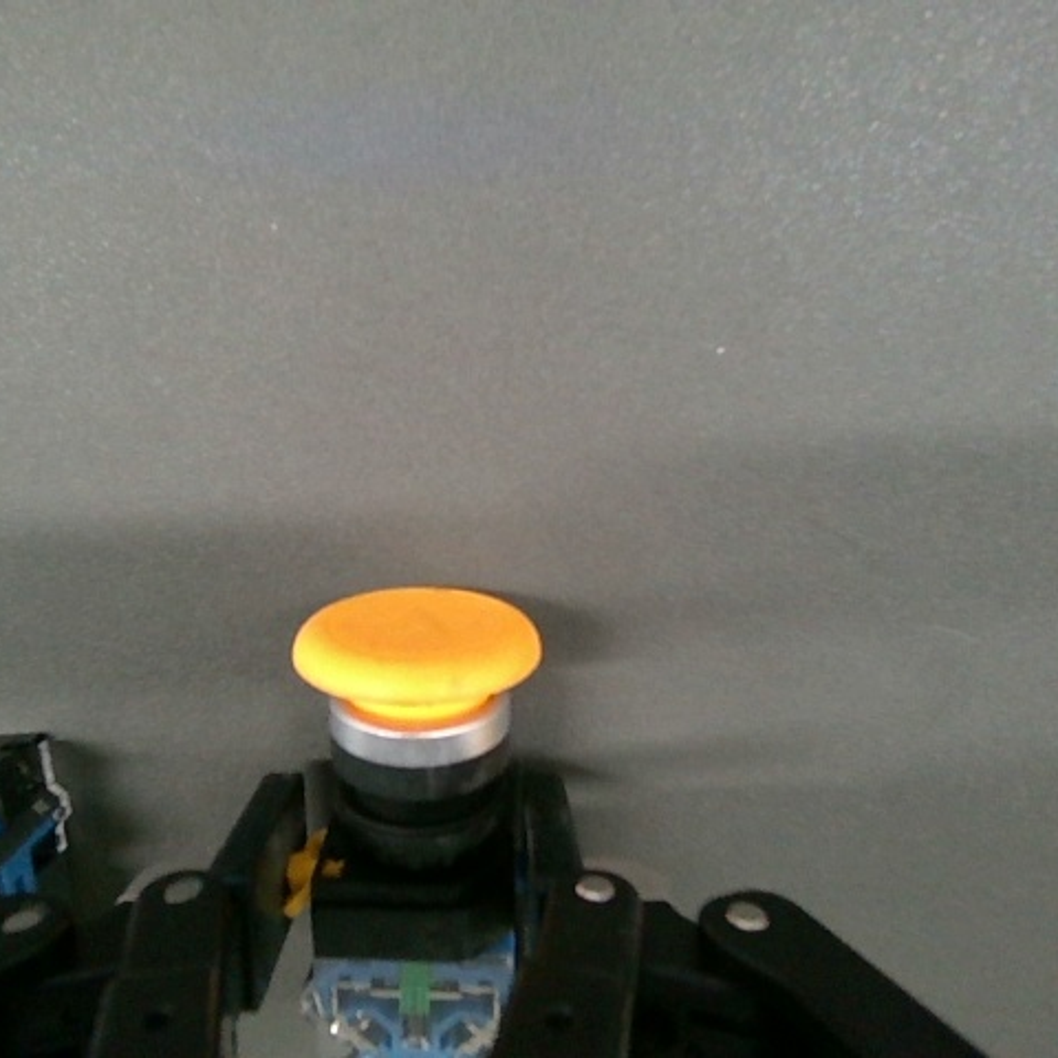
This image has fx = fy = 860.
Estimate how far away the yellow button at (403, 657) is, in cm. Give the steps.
Real span: about 3.9 cm
Edge pixels: (294, 657), (538, 657)
Span in the image = 538 - 294 = 244 px
Depth = focal length * real span / span in the image = 860 * 3.9 / 244 = 13.7 cm
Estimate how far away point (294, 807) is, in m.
0.153
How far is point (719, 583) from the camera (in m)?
0.151
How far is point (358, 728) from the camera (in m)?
0.135
